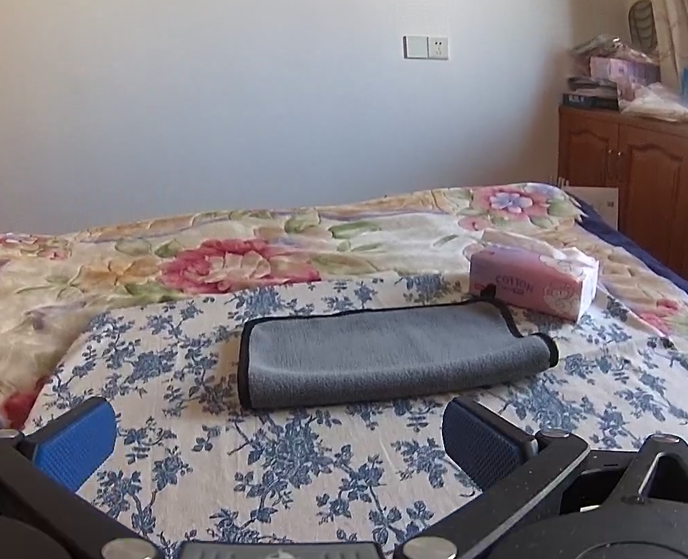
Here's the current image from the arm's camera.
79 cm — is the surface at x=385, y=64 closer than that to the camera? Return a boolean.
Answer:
False
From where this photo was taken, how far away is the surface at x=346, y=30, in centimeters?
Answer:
The depth is 165 cm.
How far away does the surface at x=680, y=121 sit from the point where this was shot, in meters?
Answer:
I'd estimate 1.26 m.
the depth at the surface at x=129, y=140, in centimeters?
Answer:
The surface at x=129, y=140 sits about 163 cm away.
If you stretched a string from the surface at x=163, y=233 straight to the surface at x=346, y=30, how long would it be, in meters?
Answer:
1.10 m or so.
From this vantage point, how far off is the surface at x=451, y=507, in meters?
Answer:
I'd say 0.31 m.
